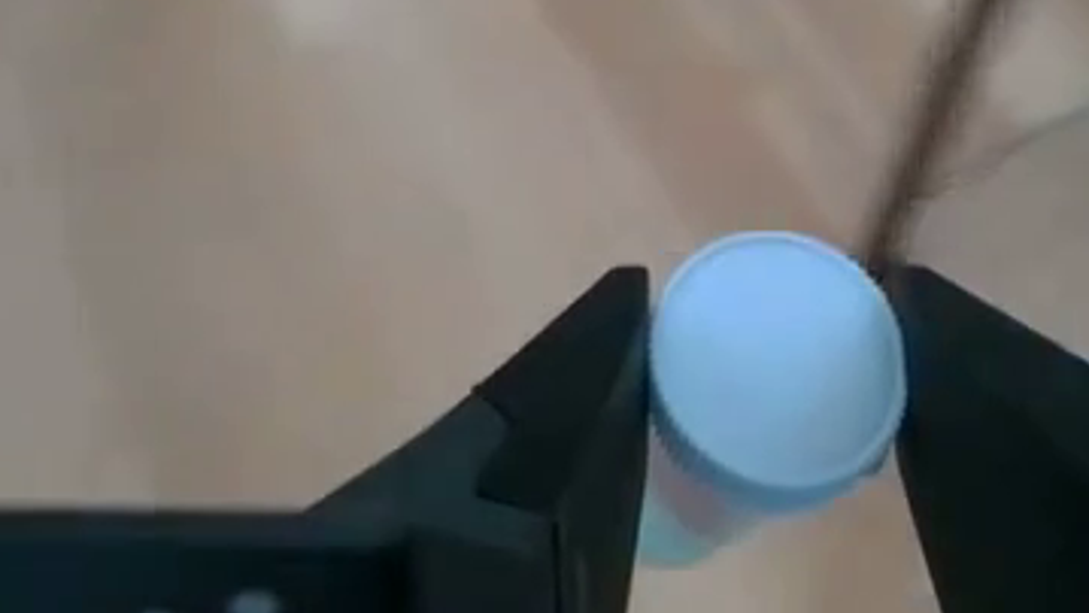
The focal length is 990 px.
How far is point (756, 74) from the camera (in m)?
0.397
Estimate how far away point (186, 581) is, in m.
0.035
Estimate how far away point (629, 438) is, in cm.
9.0
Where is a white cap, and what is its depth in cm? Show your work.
Location: (775, 332)
Edge pixels: (778, 235), (778, 508)
Size in the image = 508 − 235 = 273 px
True size ≈ 2.7 cm
Depth = focal length × true size ÷ size in the image = 990 × 2.7 ÷ 273 = 9.8 cm
